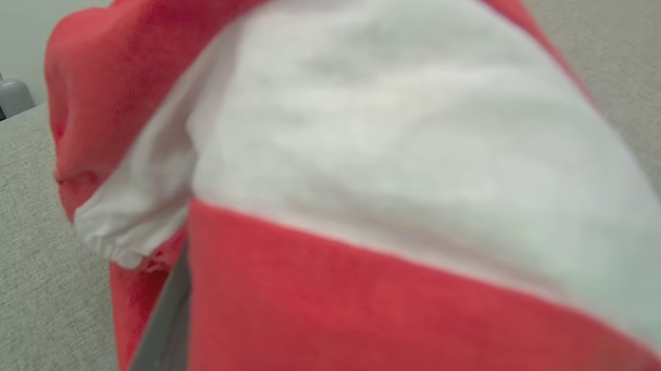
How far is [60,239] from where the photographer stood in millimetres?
190

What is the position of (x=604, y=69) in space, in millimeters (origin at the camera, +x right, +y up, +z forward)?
(186, 81, 323)

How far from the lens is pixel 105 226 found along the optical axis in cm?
8.6

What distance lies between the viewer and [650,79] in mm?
319

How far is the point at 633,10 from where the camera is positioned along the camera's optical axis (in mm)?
407

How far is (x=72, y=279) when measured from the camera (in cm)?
17.7

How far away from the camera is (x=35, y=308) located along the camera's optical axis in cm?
16.7

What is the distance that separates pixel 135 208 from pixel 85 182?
1.3 cm

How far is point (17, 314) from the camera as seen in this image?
0.165 meters

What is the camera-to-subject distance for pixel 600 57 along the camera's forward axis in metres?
0.336

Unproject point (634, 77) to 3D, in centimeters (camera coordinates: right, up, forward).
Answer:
(20.3, 7.3, 31.9)

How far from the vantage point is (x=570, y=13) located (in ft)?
1.285

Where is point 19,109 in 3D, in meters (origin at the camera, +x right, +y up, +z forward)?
(-0.411, 0.101, 0.496)
